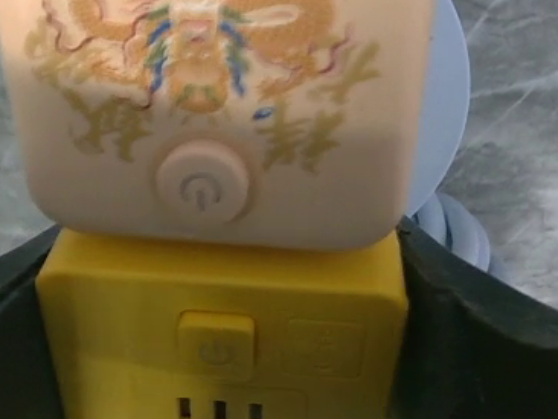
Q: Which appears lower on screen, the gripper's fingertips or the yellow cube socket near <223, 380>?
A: the yellow cube socket near <223, 380>
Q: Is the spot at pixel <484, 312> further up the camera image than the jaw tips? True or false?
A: false
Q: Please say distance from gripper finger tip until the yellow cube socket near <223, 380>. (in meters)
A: 0.054 m
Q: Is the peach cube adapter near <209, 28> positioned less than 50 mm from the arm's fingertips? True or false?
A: false
